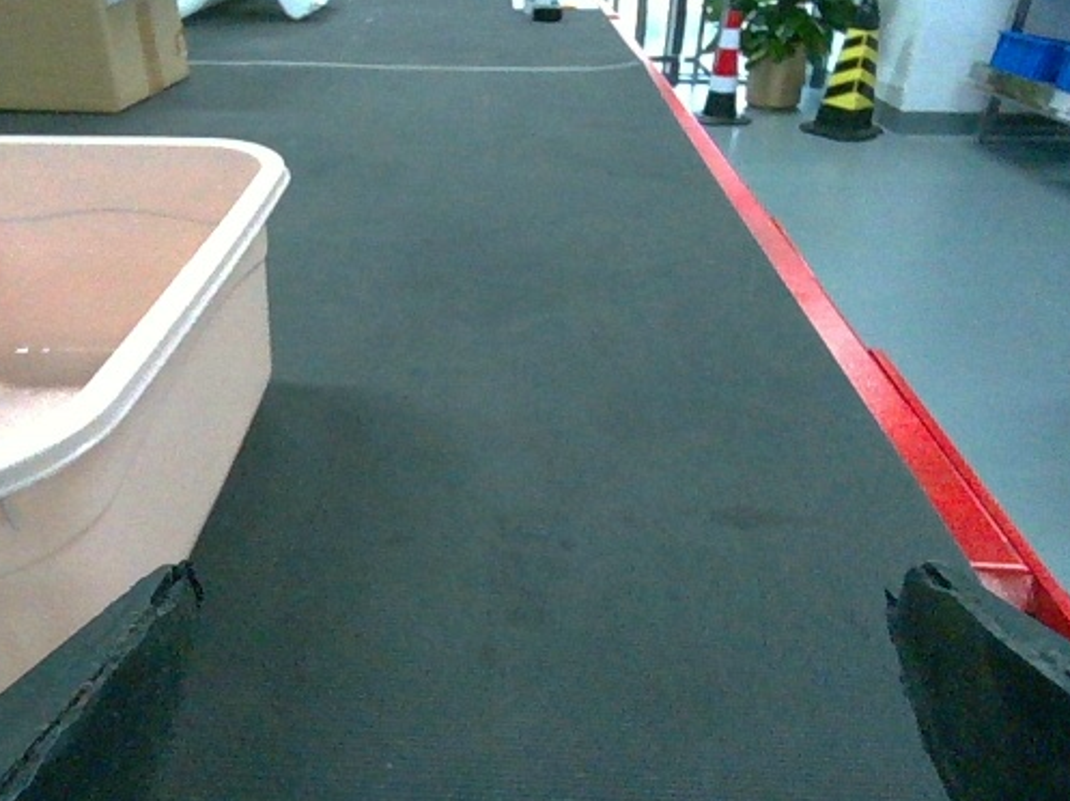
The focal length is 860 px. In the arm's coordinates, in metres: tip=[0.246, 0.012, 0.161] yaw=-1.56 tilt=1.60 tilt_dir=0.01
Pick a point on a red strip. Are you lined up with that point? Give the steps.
Red strip: at (987, 535)
Where the gripper would land if lowered vertically: below the image
Offset right in the image ≈ 0.259 m
Offset up in the image ≈ 0.277 m
Image right, in the arm's axes = (cos(yaw), sin(yaw)) = (cos(-1.56), sin(-1.56)) = (0.011, -1.000)
Image up, in the arm's axes = (-sin(yaw), cos(yaw)) = (1.000, 0.011)
Move = offset right × image right + offset up × image up = 0.259 × (0.011, -1.000) + 0.277 × (1.000, 0.011) = (0.280, -0.256) m
Target = tip + move = (0.246, 0.012) + (0.280, -0.256) = (0.526, -0.244) m
Length of the move = √(0.280² + (-0.256)²) = 0.379 m
Lined up (within 0.02 m)? 0.379 ≥ 0.02, so no
